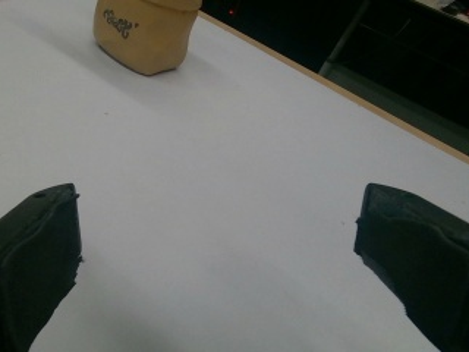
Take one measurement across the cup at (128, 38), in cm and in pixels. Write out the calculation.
Physical span ≈ 8.2 cm
Endpoints: (94, 38), (188, 38)
Span in the image = 188 - 94 = 94 px
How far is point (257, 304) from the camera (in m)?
0.149
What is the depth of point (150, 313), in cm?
13.1
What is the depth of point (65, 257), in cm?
8.0
